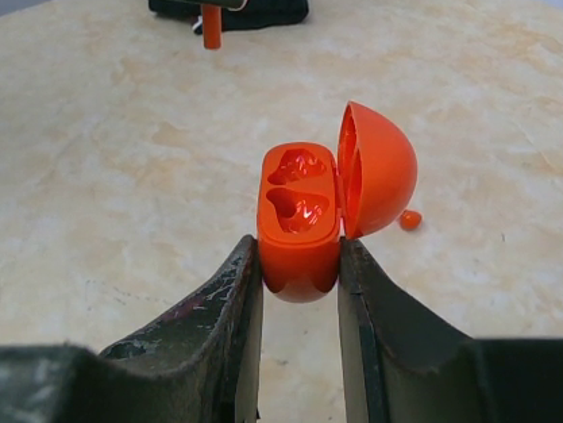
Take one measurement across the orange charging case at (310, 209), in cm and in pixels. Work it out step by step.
Actual span ~ 4.7 cm
Opposite edges: (261, 262), (391, 122)
Span in pixels = sqrt((391 - 261)**2 + (262 - 122)**2) = 191 px
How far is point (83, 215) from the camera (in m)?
0.383
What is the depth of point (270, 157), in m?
0.151
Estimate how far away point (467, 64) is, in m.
0.527
